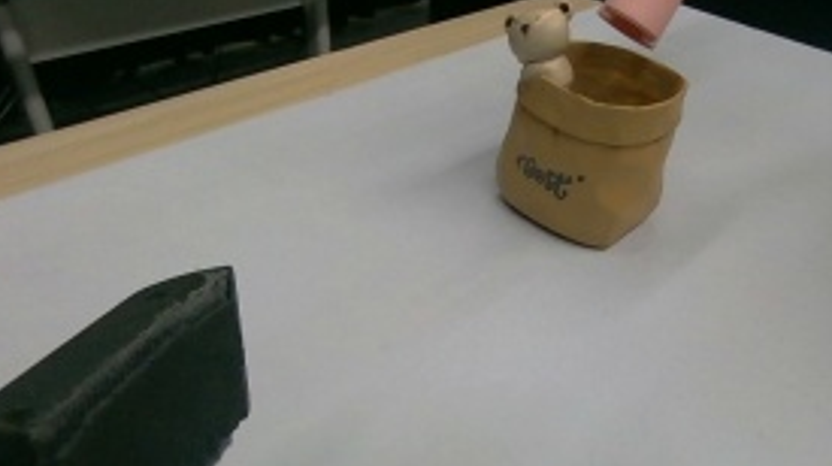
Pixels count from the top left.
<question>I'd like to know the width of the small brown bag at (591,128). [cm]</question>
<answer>7.3 cm</answer>
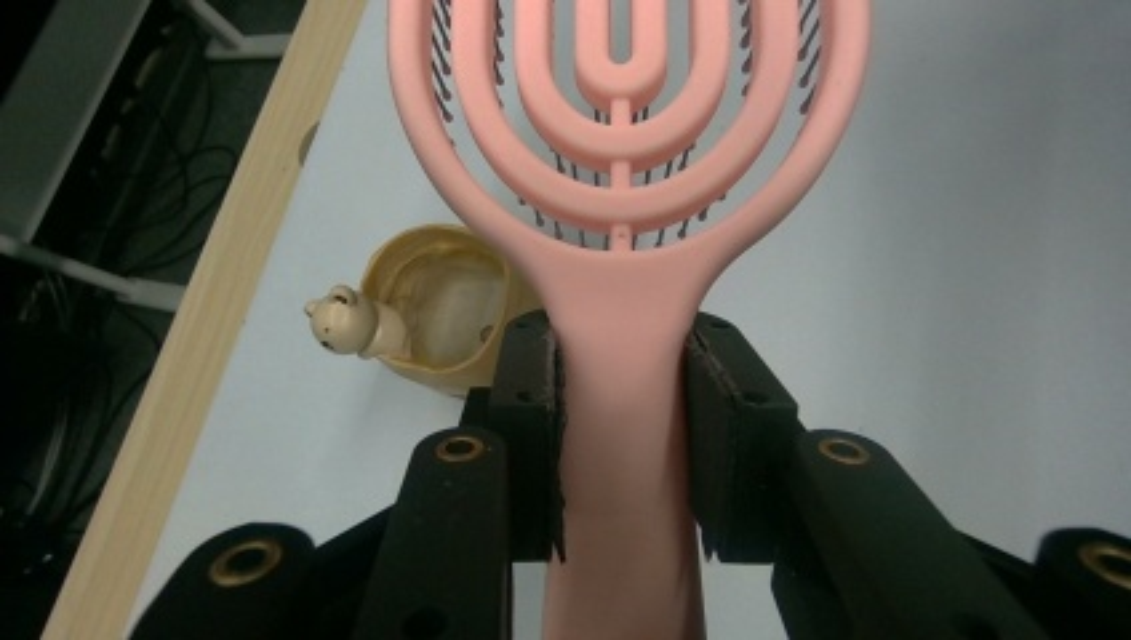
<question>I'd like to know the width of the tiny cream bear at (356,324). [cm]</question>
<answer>2.4 cm</answer>
